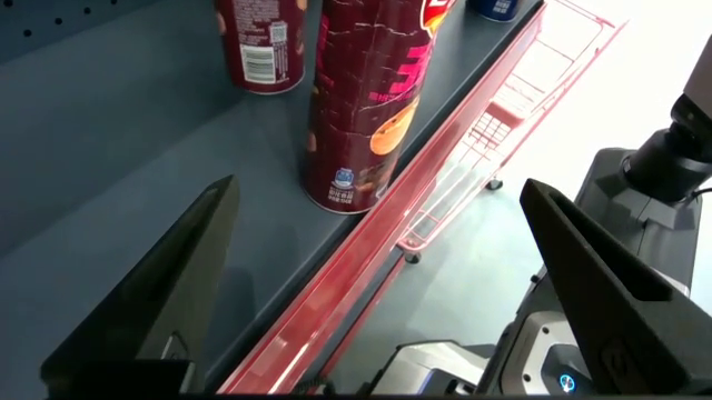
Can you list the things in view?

In view are two maroon cans, part of a blue one, a grey shelf with a red edge, a red wire rack, two dark gripper fingers, and some black and white machinery.

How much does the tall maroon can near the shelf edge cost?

The photo doesn't show a price, so I can't tell.

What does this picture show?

A gripper's two dark fingers reach toward a maroon can standing on a dark grey shelf with a red edge, with a red wire rack and robotic equipment on the pale floor beyond.

how much farther is the spot at x=398, y=278 compared to the red shelf lip @ x=367, y=267

98.2 centimeters

Tell me the distance between the red shelf lip @ x=367, y=267 and the spot at x=347, y=328.

86.3 centimeters

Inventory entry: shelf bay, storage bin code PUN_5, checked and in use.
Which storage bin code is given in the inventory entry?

PUN_5

